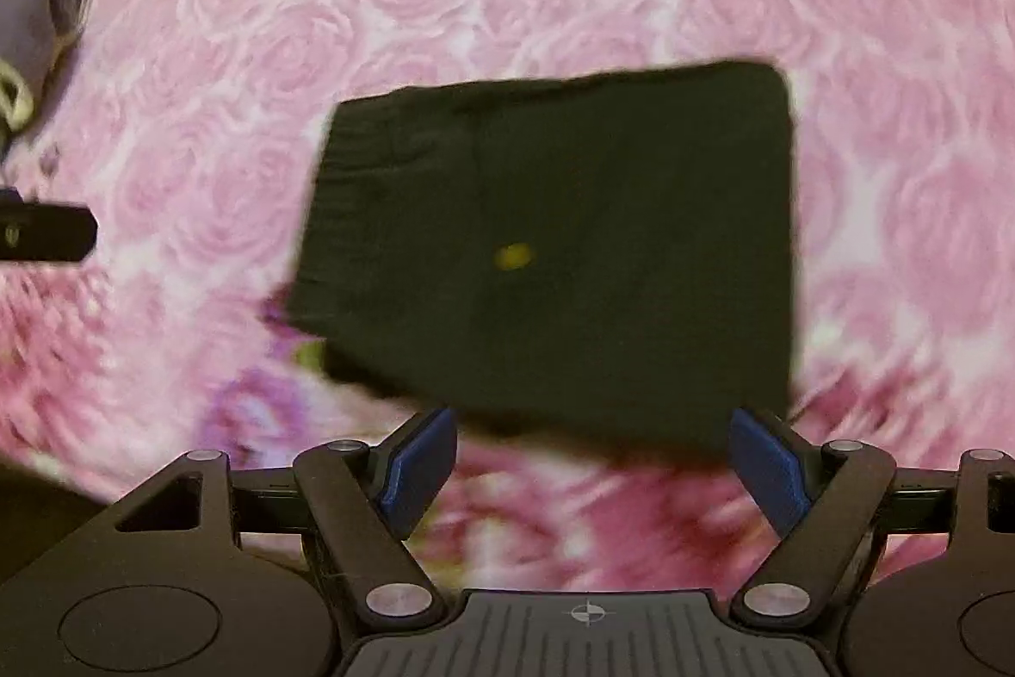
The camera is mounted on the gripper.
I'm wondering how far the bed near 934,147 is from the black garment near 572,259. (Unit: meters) 0.300 m.
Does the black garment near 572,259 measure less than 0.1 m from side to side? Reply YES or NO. NO.
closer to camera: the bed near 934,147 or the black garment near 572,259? The black garment.
